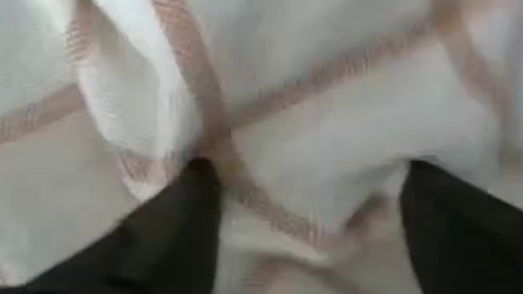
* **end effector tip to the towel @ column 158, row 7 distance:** 5 cm.
